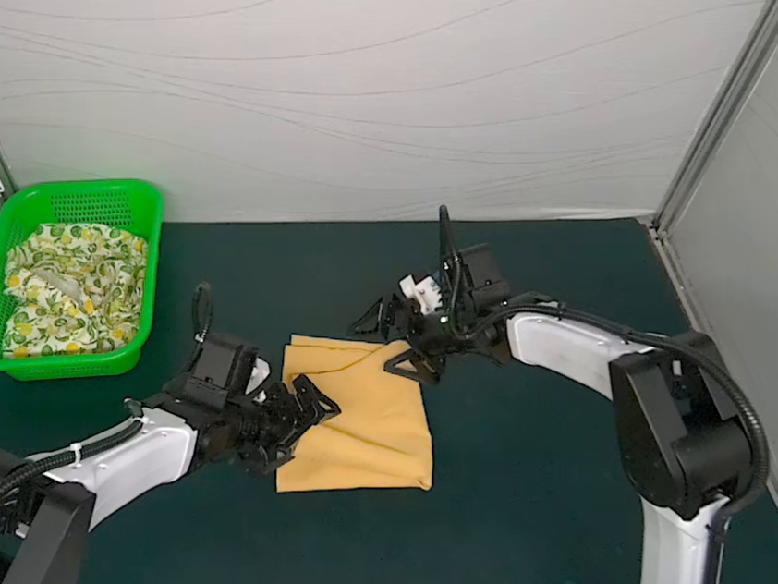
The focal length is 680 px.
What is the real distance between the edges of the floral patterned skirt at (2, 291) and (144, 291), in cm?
22.4
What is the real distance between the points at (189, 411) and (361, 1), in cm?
61.0
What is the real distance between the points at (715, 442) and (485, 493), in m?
0.416
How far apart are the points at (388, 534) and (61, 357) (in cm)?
55.0
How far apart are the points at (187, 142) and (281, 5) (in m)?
0.289
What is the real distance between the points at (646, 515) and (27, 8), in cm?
98.2
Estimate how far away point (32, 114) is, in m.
1.083
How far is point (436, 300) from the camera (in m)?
0.931
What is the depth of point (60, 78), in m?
1.027
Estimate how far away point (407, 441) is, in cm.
93.8
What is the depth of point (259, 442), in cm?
78.9
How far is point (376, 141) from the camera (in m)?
1.151
